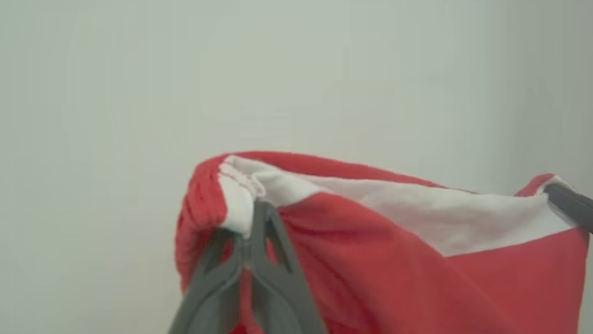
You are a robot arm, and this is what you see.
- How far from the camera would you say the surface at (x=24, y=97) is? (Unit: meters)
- 0.222 meters
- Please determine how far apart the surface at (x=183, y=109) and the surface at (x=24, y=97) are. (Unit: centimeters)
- 10.9 centimeters
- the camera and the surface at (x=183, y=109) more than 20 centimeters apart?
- yes
